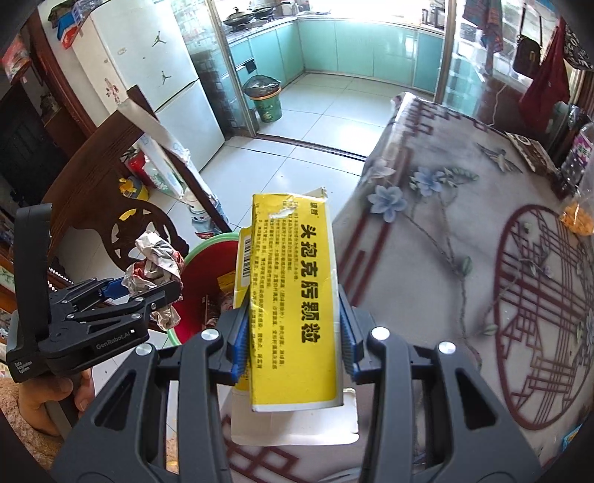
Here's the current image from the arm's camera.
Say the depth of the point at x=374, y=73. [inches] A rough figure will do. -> Around 75 inches.
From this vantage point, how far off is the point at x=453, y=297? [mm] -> The point at x=453, y=297 sits about 230 millimeters away.
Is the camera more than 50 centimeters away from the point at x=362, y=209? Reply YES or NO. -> NO.
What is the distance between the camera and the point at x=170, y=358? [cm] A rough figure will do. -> Its depth is about 7 centimeters.
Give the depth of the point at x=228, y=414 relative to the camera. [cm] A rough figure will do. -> 20 centimeters or so.
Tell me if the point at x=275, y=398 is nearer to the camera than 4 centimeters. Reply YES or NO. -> NO.
